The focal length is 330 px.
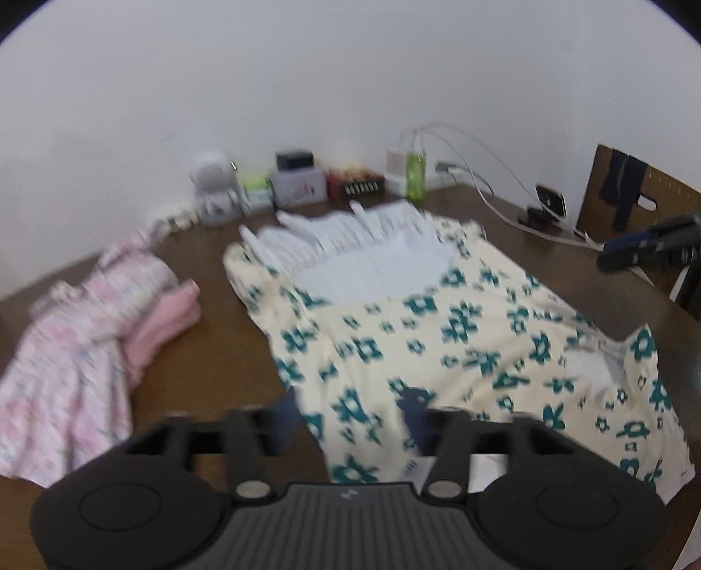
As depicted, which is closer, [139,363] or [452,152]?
[139,363]

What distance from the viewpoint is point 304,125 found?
57.3cm

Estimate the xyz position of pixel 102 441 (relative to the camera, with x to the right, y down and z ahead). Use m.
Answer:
(-0.182, 0.090, 0.176)

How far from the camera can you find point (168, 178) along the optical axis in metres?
0.518

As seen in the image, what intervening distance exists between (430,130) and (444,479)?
2.629ft

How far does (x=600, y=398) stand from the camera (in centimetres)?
20.7

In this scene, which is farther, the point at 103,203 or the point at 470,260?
the point at 103,203

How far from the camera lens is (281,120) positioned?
0.550m

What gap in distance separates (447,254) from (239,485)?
0.369 m

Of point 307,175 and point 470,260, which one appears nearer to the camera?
point 470,260

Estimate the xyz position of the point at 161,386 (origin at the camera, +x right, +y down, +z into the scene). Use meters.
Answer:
(-0.166, 0.061, 0.249)

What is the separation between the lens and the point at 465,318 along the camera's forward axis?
29.1cm

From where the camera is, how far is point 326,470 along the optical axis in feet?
0.640

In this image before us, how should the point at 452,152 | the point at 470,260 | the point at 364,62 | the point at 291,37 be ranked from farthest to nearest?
the point at 452,152, the point at 364,62, the point at 291,37, the point at 470,260

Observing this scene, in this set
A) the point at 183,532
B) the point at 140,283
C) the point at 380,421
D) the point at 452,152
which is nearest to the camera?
the point at 183,532

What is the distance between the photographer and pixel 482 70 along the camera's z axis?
24.63 inches

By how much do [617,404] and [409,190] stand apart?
527mm

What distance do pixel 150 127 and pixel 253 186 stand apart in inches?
9.60

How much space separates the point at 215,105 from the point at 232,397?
0.534 metres

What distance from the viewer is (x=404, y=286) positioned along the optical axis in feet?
1.121

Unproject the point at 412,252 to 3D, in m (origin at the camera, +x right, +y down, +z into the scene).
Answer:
(0.075, -0.080, 0.399)

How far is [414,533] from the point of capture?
4.7 centimetres

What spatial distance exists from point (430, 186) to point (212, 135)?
1.491ft
